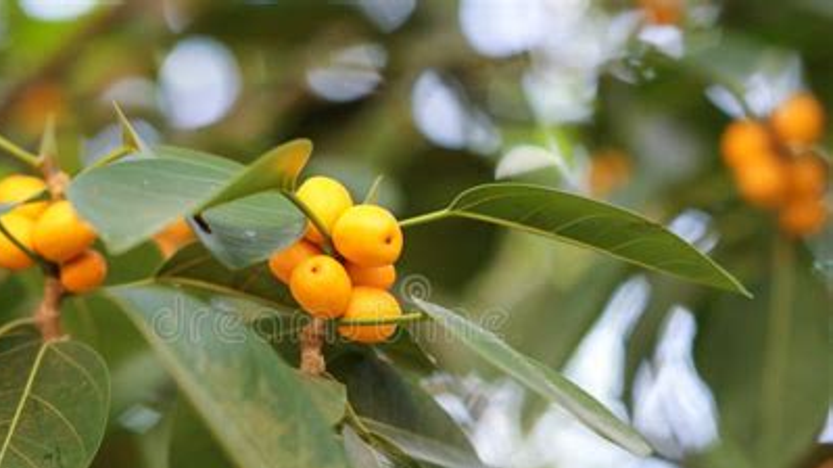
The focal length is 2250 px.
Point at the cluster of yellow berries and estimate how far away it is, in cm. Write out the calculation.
Location: (347, 264)
Edges: (320, 176), (368, 341)
Span in the image = sqrt((368 - 320)^2 + (341 - 176)^2) = 172 px
Physical span ≈ 3.8 cm
Depth = focal length * physical span / span in the image = 2250 * 3.8 / 172 = 49.7 cm
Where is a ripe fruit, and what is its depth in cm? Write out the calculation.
Location: (368, 237)
Edges: (335, 224), (401, 249)
Span in the image = sqrt((401 - 335)^2 + (249 - 224)^2) = 71 px
Physical span ≈ 1.6 cm
Depth = focal length * physical span / span in the image = 2250 * 1.6 / 71 = 50.7 cm
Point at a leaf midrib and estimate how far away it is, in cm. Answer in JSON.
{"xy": [5, 446], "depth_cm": 51.0}
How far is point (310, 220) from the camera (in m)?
0.50
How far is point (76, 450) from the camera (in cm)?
50.9
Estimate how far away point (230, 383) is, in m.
0.44
